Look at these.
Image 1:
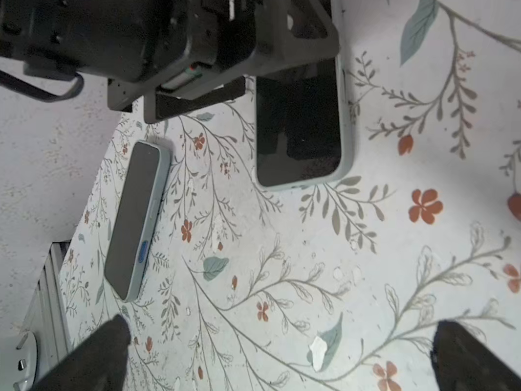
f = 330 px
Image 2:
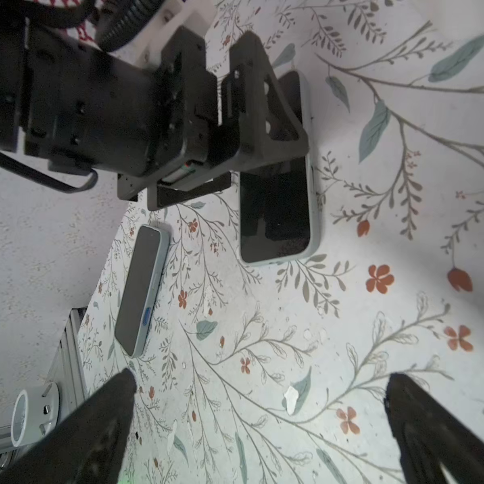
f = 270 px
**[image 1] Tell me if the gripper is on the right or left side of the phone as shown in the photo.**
right

